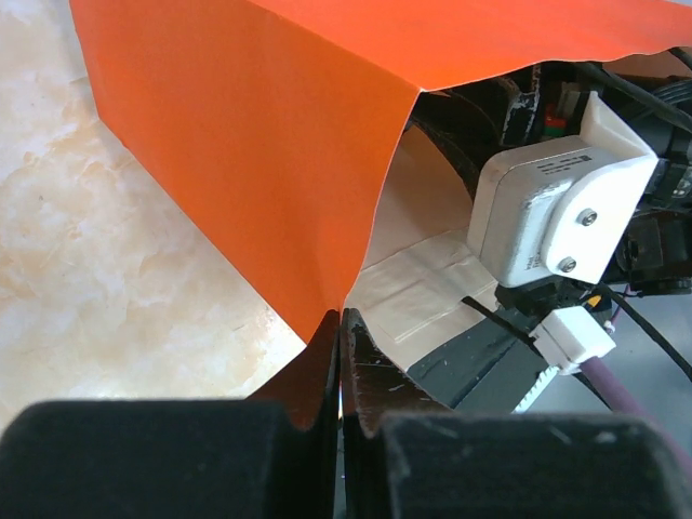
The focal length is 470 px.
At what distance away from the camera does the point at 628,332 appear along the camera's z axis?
61.6cm

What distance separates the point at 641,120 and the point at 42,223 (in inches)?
12.66

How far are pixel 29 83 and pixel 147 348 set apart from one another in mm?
183

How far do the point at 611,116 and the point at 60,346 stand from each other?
1.011 feet

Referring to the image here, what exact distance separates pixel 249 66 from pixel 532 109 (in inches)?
4.40

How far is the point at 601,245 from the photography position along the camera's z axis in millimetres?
152

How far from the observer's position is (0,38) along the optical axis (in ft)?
0.923

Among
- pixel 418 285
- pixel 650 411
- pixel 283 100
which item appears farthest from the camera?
pixel 650 411

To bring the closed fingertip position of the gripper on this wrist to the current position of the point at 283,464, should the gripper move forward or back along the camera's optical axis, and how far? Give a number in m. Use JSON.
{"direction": "back", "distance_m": 0.113}

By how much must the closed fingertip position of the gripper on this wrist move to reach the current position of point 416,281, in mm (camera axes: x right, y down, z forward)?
(35, -9, 75)

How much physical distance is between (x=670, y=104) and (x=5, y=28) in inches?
14.27

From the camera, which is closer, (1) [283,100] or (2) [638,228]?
(1) [283,100]

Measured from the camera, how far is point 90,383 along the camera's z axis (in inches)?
11.29

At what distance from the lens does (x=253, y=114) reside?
5.30 inches

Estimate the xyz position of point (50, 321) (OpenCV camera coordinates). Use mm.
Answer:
(-179, 38, 279)

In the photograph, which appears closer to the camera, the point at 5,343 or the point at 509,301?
the point at 509,301

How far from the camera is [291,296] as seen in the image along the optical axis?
0.157 metres

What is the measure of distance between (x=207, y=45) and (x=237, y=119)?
0.025m

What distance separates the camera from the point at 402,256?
0.783 ft

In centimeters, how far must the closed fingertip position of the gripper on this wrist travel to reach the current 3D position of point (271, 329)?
21.6

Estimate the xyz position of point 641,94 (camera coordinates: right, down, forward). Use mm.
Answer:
(115, -64, 182)

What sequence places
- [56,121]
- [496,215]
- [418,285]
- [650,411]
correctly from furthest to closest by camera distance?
[650,411] → [56,121] → [418,285] → [496,215]

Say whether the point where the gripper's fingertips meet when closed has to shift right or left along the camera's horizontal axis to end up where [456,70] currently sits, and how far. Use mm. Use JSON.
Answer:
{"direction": "right", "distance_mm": 25}

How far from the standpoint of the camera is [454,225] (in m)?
0.259

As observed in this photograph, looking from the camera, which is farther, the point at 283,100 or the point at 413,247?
the point at 413,247

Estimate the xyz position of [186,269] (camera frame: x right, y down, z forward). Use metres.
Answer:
(-0.112, 0.007, 0.326)

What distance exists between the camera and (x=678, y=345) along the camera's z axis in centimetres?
67.0
